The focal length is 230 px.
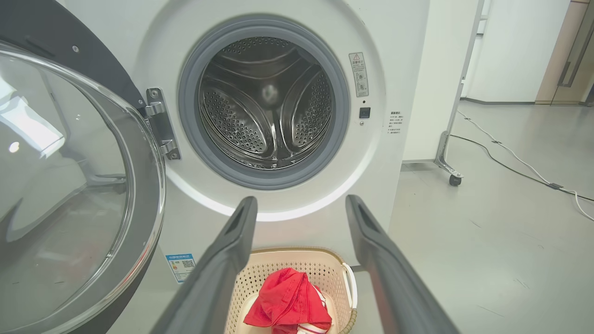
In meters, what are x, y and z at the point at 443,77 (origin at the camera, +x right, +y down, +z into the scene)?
(0.671, -0.466, 1.021)

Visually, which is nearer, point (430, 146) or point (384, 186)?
point (384, 186)

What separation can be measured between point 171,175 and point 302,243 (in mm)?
354

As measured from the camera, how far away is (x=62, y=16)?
0.754 feet

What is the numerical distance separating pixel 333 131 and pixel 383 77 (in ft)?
0.439

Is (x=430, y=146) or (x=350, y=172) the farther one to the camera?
(x=430, y=146)

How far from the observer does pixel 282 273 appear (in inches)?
21.01

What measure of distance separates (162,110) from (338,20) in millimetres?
348

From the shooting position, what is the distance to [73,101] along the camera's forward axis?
0.256m

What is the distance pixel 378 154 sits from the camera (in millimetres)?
483

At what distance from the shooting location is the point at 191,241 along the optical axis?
54.1 cm

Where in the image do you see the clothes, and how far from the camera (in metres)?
(287, 302), 0.481 metres

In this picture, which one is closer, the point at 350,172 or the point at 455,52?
the point at 350,172

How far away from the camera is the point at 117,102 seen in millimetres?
267

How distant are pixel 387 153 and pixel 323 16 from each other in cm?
28.8

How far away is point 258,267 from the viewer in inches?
22.46

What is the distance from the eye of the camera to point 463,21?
0.906 metres

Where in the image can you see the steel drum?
(267, 105)

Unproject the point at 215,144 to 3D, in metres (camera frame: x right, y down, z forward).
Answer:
(-0.176, -0.073, 0.482)
